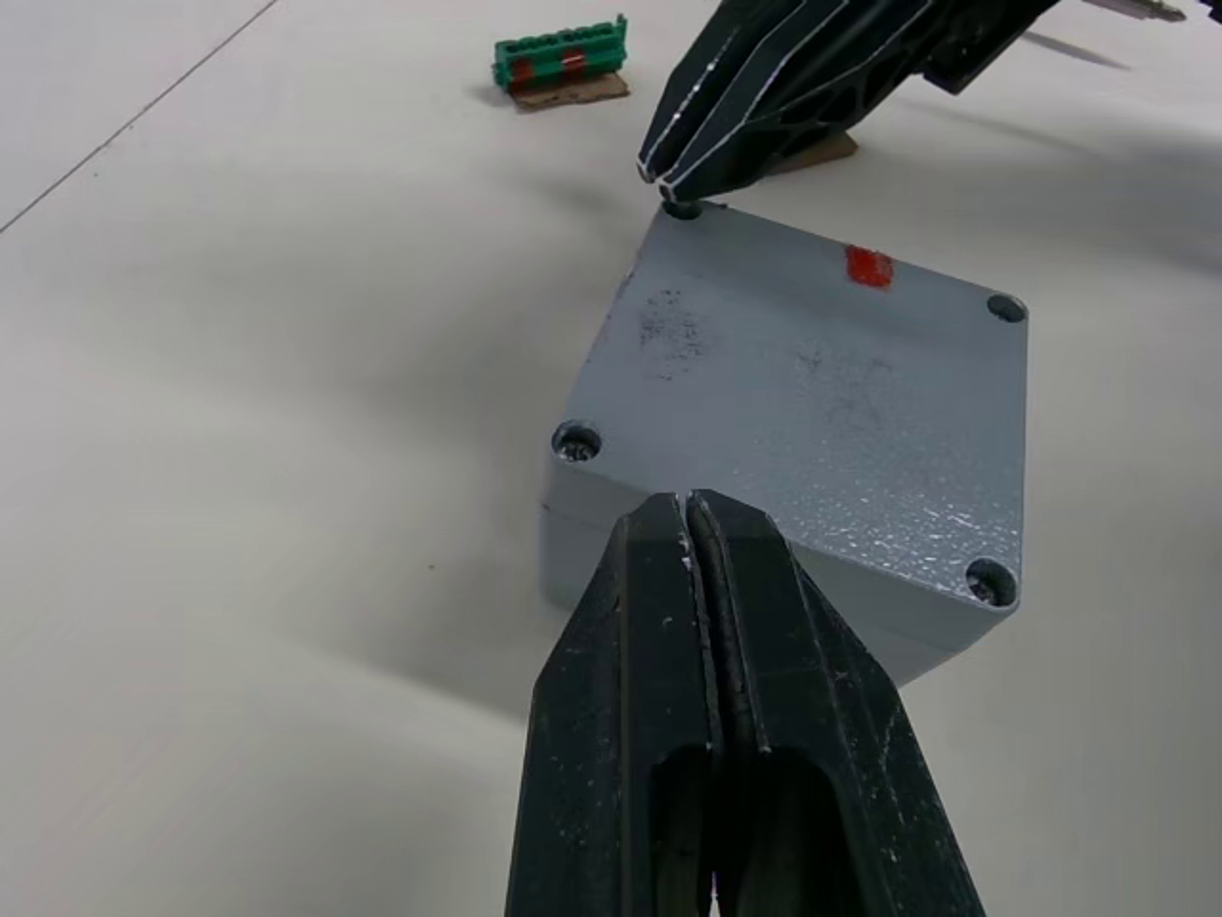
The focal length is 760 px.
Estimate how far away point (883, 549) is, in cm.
10.4
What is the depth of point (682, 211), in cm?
14.0
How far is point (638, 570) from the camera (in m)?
0.072
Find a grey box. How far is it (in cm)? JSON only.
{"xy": [846, 400], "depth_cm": 12.0}
